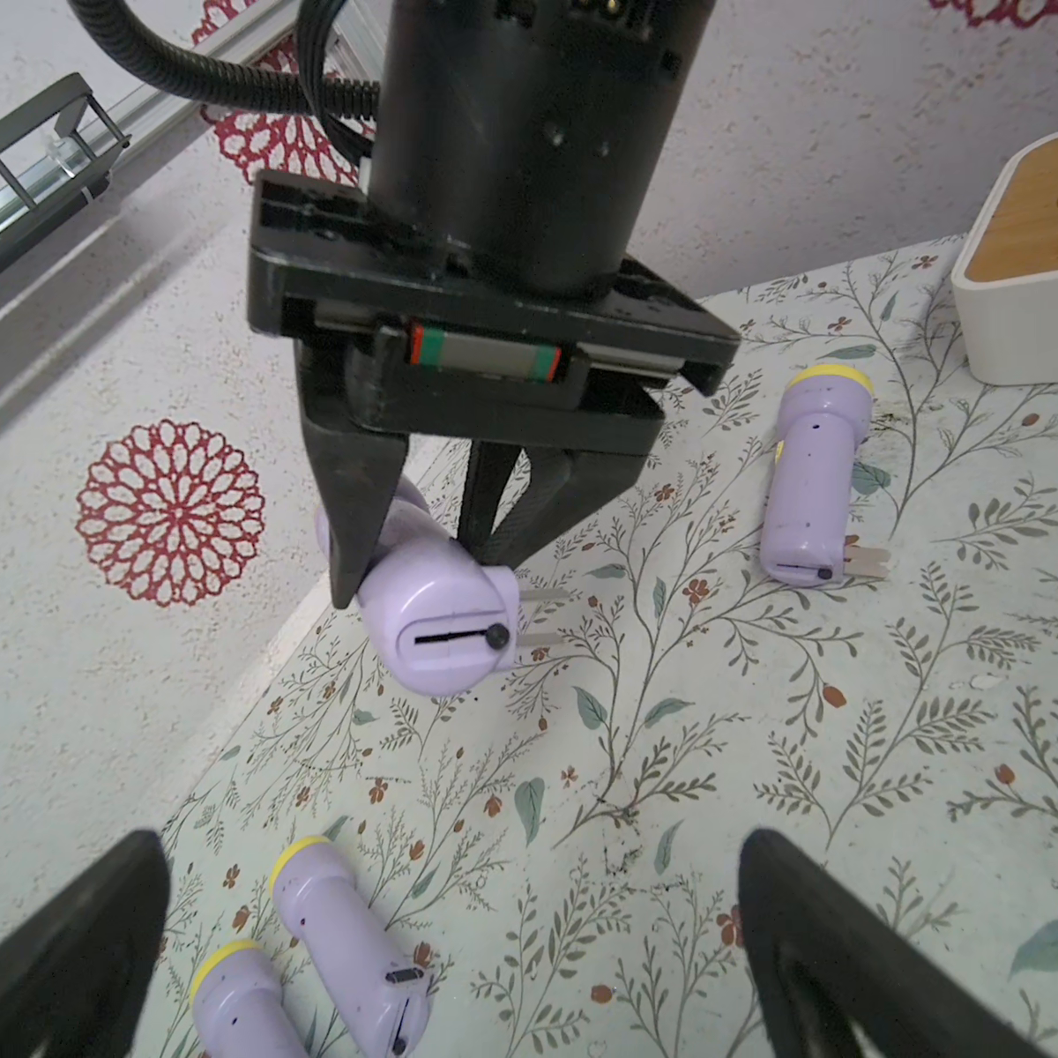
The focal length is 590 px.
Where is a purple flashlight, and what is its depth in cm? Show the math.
Location: (830, 394)
Edge pixels: (801, 586), (831, 365)
Size in the image = sqrt((831 - 801)^2 + (586 - 365)^2) = 223 px
Real size ≈ 12.6 cm
Depth = focal length * real size / size in the image = 590 * 12.6 / 223 = 33.3 cm
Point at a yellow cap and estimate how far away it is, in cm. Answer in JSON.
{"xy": [242, 945], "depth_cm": 34.4}
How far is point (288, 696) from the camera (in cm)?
55.0
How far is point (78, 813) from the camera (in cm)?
53.4
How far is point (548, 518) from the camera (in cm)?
15.8
